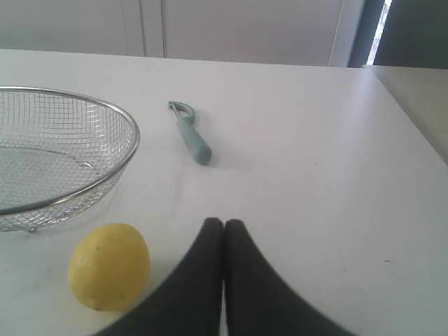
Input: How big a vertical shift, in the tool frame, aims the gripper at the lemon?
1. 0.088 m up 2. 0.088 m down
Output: 2. 0.088 m down
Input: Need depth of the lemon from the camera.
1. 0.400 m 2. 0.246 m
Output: 2. 0.246 m
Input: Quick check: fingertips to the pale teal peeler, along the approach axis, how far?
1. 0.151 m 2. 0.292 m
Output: 2. 0.292 m
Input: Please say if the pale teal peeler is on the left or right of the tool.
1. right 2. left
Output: 2. left
